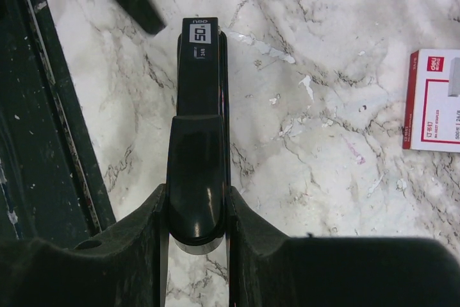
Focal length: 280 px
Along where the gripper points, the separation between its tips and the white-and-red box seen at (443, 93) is 6.9 centimeters.
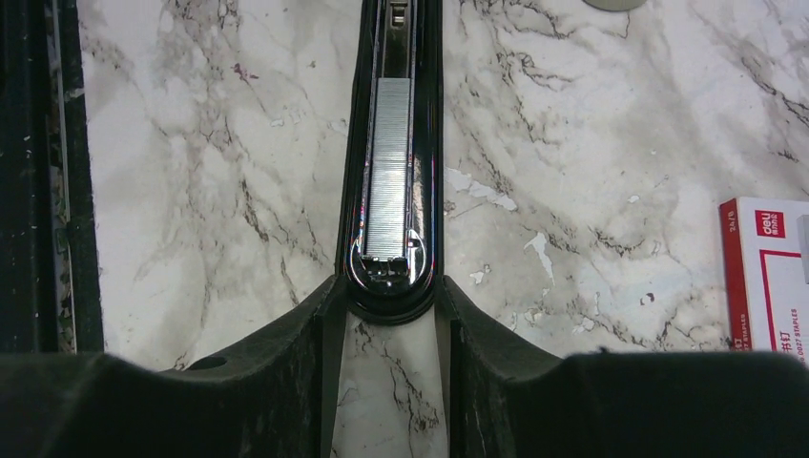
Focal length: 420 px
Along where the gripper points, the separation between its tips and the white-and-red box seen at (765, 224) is 1.7 centimeters.
